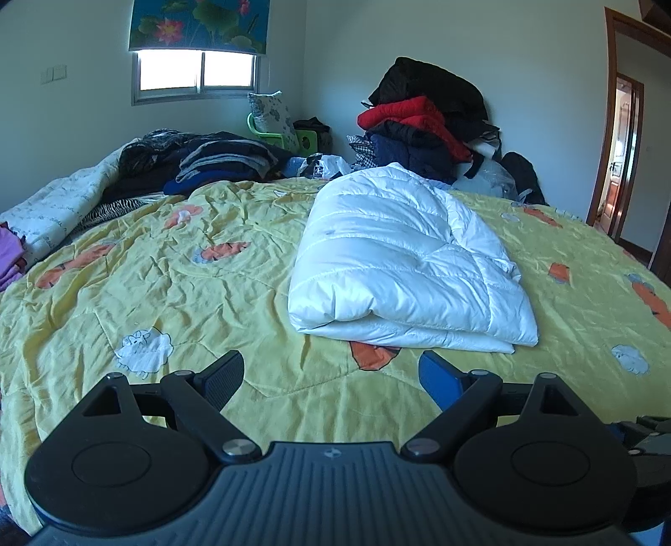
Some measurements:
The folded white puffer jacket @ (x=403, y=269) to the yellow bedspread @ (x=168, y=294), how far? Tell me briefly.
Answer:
Around 27.9 cm.
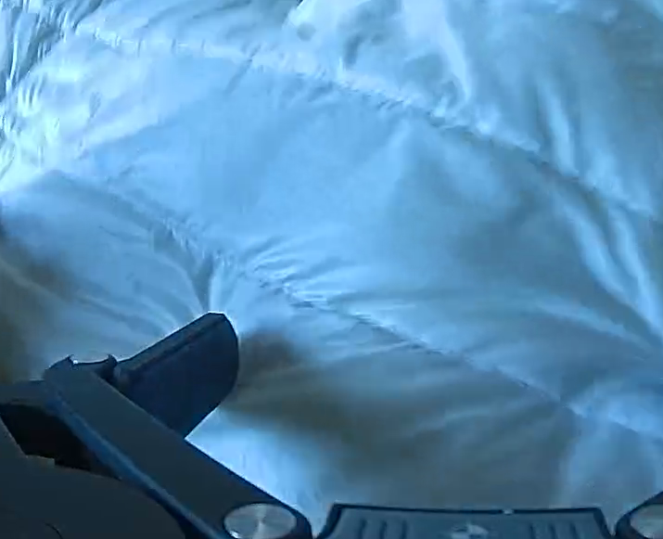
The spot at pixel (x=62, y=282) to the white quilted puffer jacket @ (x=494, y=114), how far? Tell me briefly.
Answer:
Around 13.7 cm.
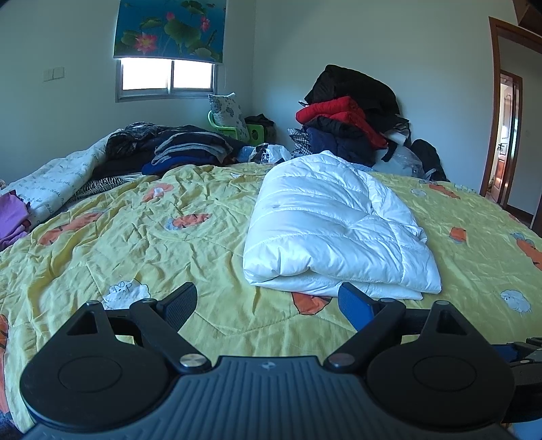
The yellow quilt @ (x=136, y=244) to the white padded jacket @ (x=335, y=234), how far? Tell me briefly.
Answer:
Around 31.2 cm.
